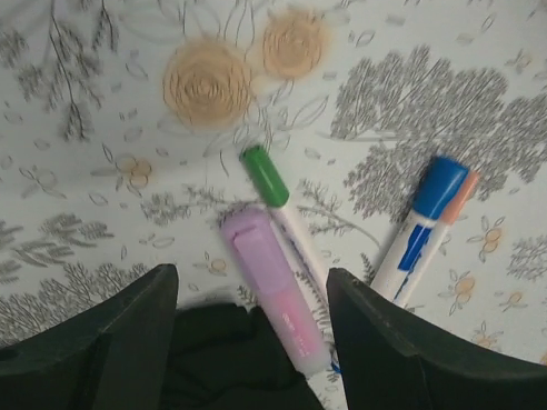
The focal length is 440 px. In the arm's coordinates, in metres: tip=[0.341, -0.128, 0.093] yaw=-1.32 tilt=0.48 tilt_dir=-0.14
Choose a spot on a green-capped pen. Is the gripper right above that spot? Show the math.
Green-capped pen: at (268, 178)
Where the gripper would land: (222, 195)
Offset right in the picture ≈ 0.021 m
Offset up in the picture ≈ 0.010 m
Picture right, in the arm's axes = (cos(yaw), sin(yaw)) = (cos(-1.32), sin(-1.32)) = (0.248, -0.969)
Picture up, in the arm's axes = (-sin(yaw), cos(yaw)) = (0.969, 0.248)
Move = offset right · picture right + offset up · picture up = 0.021 · (0.248, -0.969) + 0.010 · (0.969, 0.248) = (0.015, -0.018) m
Target = tip + move = (0.341, -0.128) + (0.015, -0.018) = (0.356, -0.146) m
Distance to move = √(0.015² + (-0.018)²) = 0.023 m
Lined up (within 0.02 m)? 0.023 ≥ 0.02, so no
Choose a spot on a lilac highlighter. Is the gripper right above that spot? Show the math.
Lilac highlighter: at (275, 299)
Where the gripper would land: (222, 195)
Offset right in the picture ≈ 0.026 m
Offset up in the picture ≈ -0.057 m
Picture right, in the arm's axes = (cos(yaw), sin(yaw)) = (cos(-1.32), sin(-1.32)) = (0.248, -0.969)
Picture up, in the arm's axes = (-sin(yaw), cos(yaw)) = (0.969, 0.248)
Move = offset right · picture right + offset up · picture up = 0.026 · (0.248, -0.969) + (-0.057) · (0.969, 0.248) = (-0.049, -0.039) m
Target = tip + move = (0.341, -0.128) + (-0.049, -0.039) = (0.292, -0.167) m
Distance to move = √((-0.049)² + (-0.039)²) = 0.063 m
Lined up (within 0.02 m)? 0.063 ≥ 0.02, so no
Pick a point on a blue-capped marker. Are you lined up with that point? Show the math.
Blue-capped marker: at (428, 213)
Where the gripper would land: (222, 195)
Offset right in the picture ≈ 0.105 m
Offset up in the picture ≈ -0.012 m
Picture right, in the arm's axes = (cos(yaw), sin(yaw)) = (cos(-1.32), sin(-1.32)) = (0.248, -0.969)
Picture up, in the arm's axes = (-sin(yaw), cos(yaw)) = (0.969, 0.248)
Move = offset right · picture right + offset up · picture up = 0.105 · (0.248, -0.969) + (-0.012) · (0.969, 0.248) = (0.014, -0.105) m
Target = tip + move = (0.341, -0.128) + (0.014, -0.105) = (0.355, -0.233) m
Distance to move = √(0.014² + (-0.105)²) = 0.106 m
Lined up (within 0.02 m)? 0.106 ≥ 0.02, so no
